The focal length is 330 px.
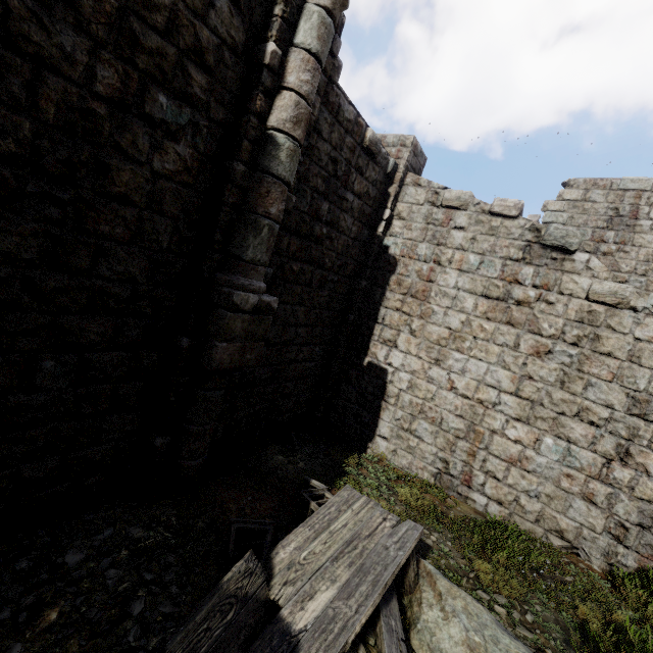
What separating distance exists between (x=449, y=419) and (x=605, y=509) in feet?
10.4

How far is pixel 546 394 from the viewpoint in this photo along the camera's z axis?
273 inches

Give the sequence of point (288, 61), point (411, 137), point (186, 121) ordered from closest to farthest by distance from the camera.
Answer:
1. point (186, 121)
2. point (288, 61)
3. point (411, 137)

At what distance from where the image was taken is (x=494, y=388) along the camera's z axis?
742 cm

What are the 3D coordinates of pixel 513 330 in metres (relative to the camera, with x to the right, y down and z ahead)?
(4.19, 0.08, 7.31)

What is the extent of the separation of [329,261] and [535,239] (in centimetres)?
462

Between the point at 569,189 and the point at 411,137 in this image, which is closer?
the point at 411,137

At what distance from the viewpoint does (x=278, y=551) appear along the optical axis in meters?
4.30

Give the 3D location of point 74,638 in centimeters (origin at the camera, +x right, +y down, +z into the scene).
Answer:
(-239, 296, 311)

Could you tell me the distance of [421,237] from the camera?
28.0 ft

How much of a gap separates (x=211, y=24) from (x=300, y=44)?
1284 mm

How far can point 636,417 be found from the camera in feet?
20.4

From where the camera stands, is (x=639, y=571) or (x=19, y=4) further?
(x=639, y=571)

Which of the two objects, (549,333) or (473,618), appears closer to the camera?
(473,618)

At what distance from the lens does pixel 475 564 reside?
544cm

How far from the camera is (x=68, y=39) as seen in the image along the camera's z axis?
3.10m

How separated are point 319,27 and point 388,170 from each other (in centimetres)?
415

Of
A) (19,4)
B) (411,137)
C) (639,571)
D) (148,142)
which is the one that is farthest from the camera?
(411,137)

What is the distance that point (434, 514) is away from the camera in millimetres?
6559

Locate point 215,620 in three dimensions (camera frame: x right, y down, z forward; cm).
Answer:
(-106, 282, 313)

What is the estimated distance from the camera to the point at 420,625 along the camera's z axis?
13.1 feet

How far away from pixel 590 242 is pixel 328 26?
34.5ft

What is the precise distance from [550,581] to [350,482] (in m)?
3.79
